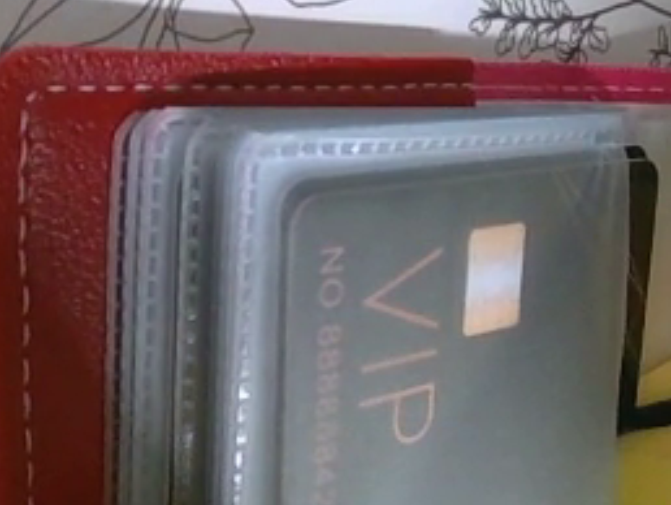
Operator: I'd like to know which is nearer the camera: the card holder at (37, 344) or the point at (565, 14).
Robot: Looks like the card holder at (37, 344).
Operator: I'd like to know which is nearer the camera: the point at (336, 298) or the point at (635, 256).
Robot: Looks like the point at (336, 298).
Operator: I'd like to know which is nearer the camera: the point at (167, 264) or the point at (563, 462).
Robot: Looks like the point at (167, 264).
